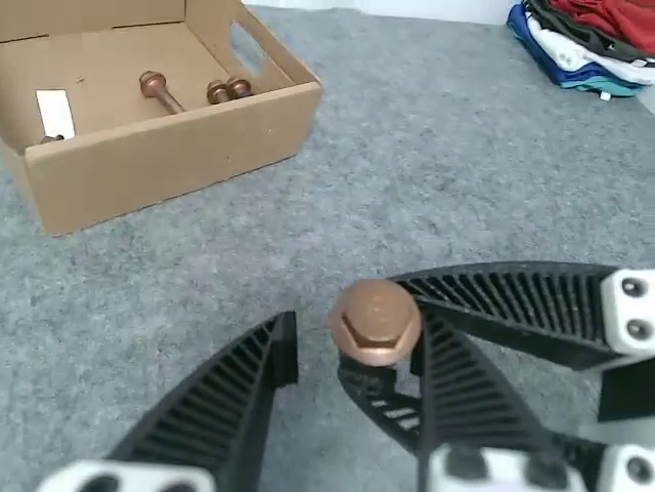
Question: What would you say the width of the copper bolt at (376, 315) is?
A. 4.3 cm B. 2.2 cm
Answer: B. 2.2 cm

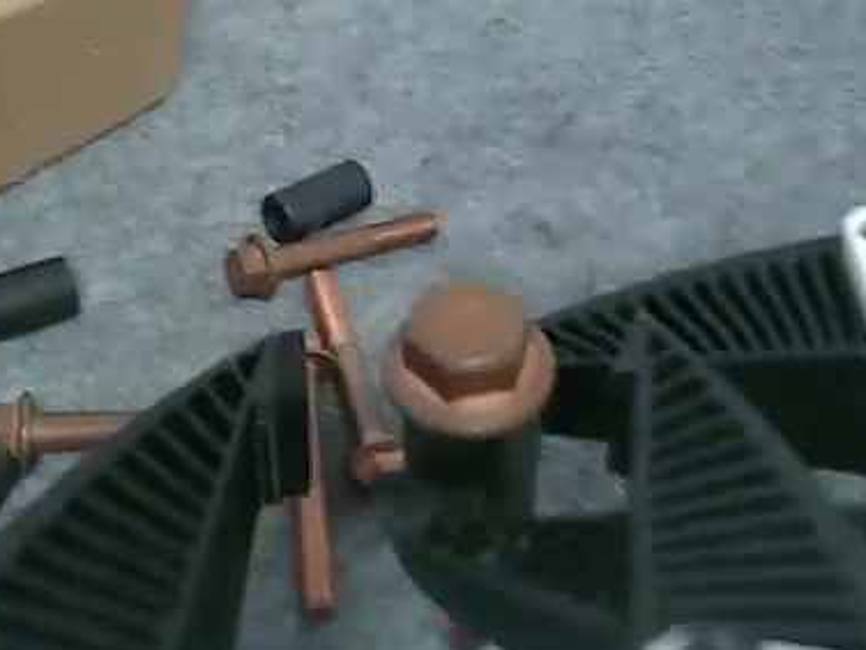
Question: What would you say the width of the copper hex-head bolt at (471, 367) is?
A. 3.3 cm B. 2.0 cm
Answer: B. 2.0 cm

